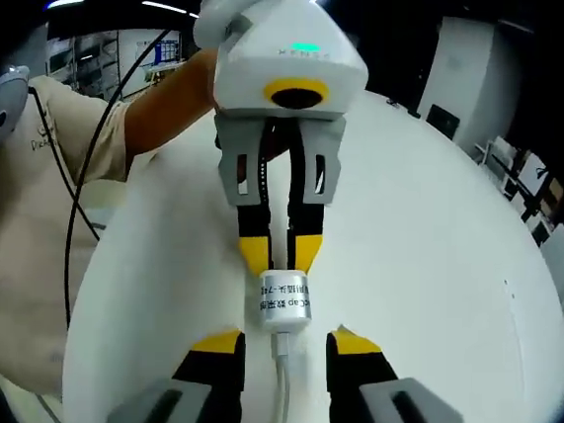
Operator: What's the length of the vector from the point at (419, 204) to the adapter at (284, 298)? Roughly is fine.
Robot: Somewhere around 29 cm.
Operator: Between the point at (421, 347) and the point at (177, 362), how far is it? Roughly is fine.
Robot: Looks like 21 cm.
Operator: Distance of the point at (313, 181) from the lens? Roughly is fine.
Robot: 14 cm or so.
